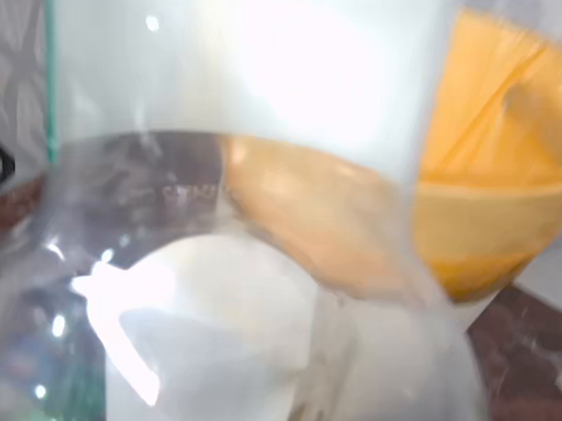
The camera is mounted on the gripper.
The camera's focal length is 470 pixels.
Input: need distance the spot at 498,58 to the spot at 22,73
Report lengths in cm. Format: JSON
Output: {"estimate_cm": 59.8}
Input: how far is the spot at 513,353 from the spot at 458,32 in real life
Report lengths in cm. Format: JSON
Output: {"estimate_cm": 34.0}
Input: The spot at 503,340 is how far from the camera? Report lengths in cm. Format: JSON
Output: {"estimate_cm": 60.1}
Input: I want the one farther from the camera, the spot at 498,58 or the spot at 16,66. Format: JSON
Output: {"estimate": "spot at 16,66"}
Input: closer one? the spot at 22,73 / the spot at 458,32
Format: JSON
Output: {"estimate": "spot at 458,32"}
